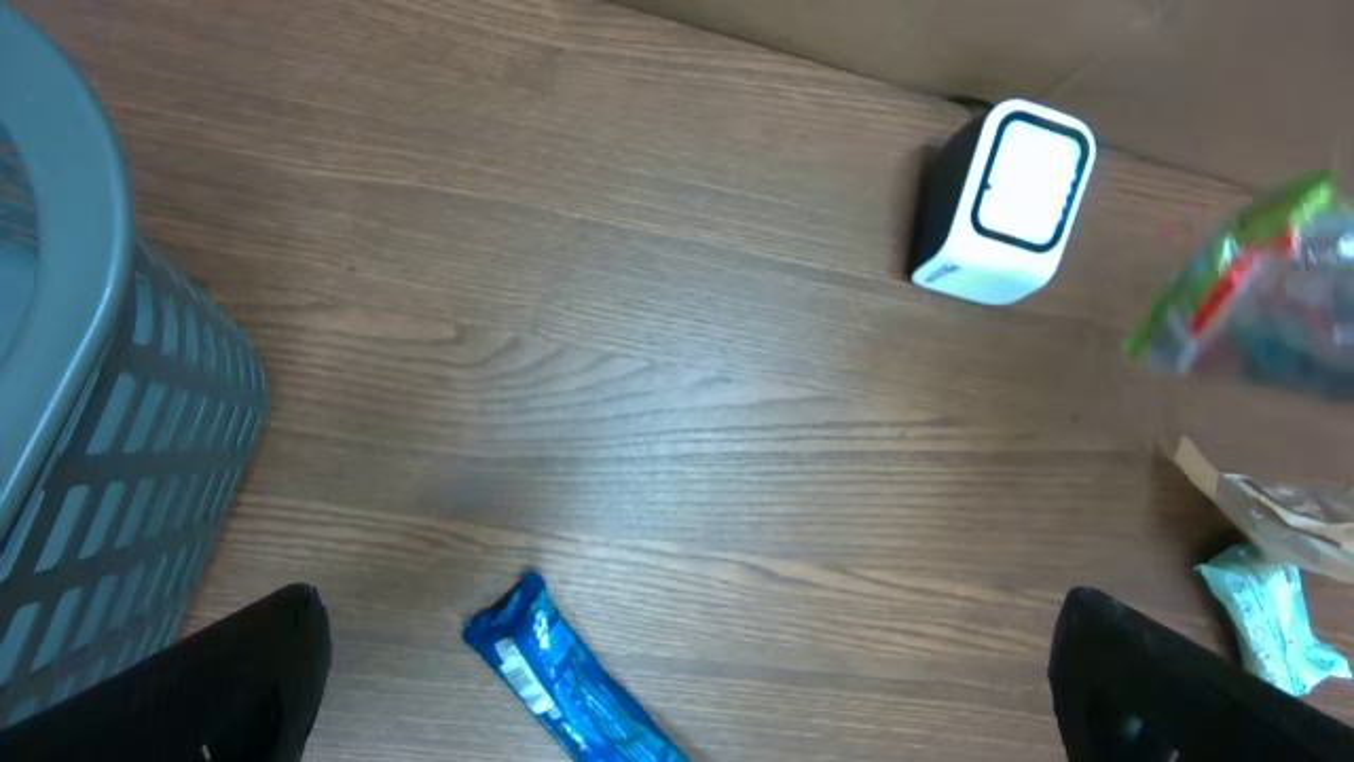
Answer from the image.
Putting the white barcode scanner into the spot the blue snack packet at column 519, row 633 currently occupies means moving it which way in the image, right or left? left
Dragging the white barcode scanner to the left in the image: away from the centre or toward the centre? toward the centre
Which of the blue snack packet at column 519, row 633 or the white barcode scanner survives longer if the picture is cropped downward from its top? the blue snack packet
